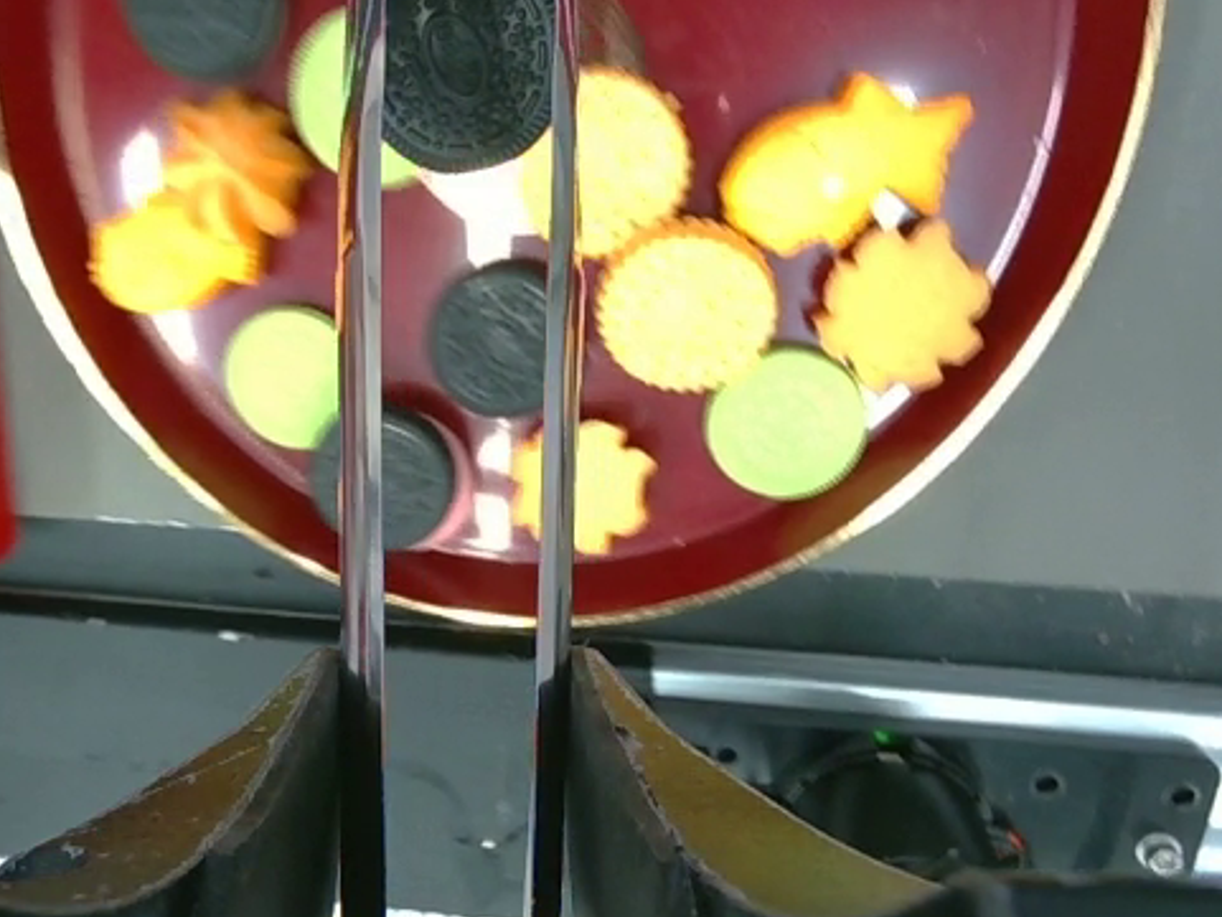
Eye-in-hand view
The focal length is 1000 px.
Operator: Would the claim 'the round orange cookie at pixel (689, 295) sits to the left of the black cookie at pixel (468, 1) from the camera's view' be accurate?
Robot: No.
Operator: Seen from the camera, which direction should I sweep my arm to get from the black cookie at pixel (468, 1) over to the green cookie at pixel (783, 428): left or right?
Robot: Right.
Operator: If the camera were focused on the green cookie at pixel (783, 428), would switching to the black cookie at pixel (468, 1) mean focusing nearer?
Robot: Yes.
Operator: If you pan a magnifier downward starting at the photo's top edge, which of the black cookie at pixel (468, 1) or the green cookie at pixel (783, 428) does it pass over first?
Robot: The black cookie.
